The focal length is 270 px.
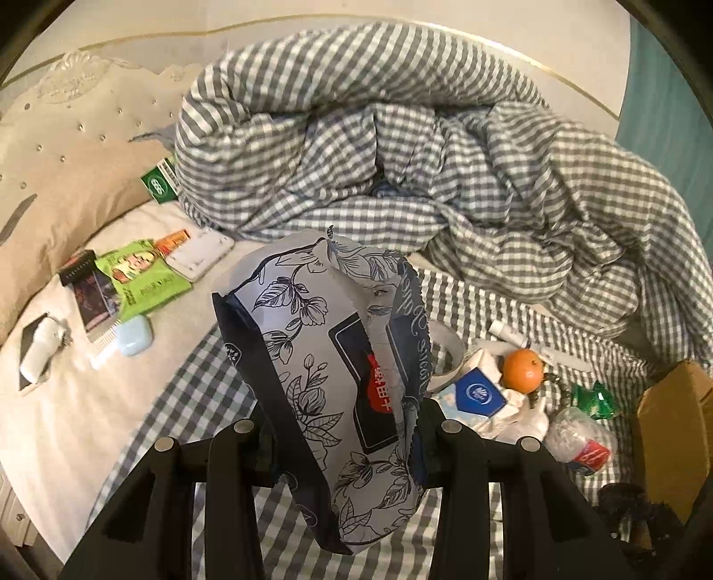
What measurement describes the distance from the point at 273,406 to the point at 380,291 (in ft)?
0.165

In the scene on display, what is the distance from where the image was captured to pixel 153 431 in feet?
0.611

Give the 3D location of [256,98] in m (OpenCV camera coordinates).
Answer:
(-0.105, -0.241, 0.241)

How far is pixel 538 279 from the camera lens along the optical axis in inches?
14.07

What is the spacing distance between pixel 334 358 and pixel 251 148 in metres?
0.292

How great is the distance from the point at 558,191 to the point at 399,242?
25.3cm

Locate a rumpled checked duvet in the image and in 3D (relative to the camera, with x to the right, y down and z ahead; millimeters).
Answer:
[401, 170], at (84, -205, 376)

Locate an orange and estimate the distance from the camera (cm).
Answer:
(522, 364), 26.6 cm

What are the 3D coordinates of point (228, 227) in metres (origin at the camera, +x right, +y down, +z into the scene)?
(-0.169, -0.113, 0.360)

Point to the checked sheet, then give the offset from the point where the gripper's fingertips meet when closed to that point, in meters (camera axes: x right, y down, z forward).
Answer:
[196, 379], offset (-0.145, 0.037, 0.102)

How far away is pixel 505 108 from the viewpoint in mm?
296

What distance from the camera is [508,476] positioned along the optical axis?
6.1 centimetres

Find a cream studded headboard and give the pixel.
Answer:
[67,147]

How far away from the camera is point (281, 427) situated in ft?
0.255

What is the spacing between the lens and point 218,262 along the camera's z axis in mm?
379

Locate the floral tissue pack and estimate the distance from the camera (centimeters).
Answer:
(339, 379), 8.0 centimeters

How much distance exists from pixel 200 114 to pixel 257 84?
7.2cm

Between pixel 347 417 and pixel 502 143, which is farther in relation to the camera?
pixel 502 143

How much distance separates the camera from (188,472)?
0.063 metres

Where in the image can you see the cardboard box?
(673,428)

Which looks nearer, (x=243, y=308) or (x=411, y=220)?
(x=243, y=308)

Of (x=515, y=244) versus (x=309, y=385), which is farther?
(x=515, y=244)

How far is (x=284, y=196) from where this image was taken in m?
0.366
